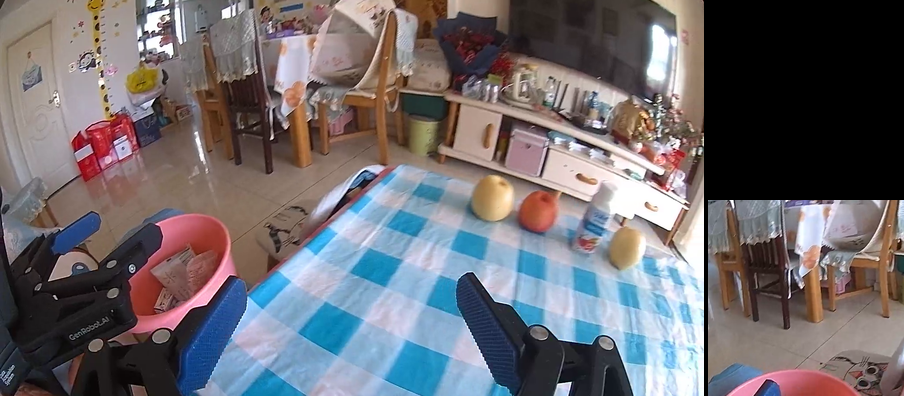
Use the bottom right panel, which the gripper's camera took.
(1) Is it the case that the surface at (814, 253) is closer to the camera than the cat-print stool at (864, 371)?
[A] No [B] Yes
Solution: A
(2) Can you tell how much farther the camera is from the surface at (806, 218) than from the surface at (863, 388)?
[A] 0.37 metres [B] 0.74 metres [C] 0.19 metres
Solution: B
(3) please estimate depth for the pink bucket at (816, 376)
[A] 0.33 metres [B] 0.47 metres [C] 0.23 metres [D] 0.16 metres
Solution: A
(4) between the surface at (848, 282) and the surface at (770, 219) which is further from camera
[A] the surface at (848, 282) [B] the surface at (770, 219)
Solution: A
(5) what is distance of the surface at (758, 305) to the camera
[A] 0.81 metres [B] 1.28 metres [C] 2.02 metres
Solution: C
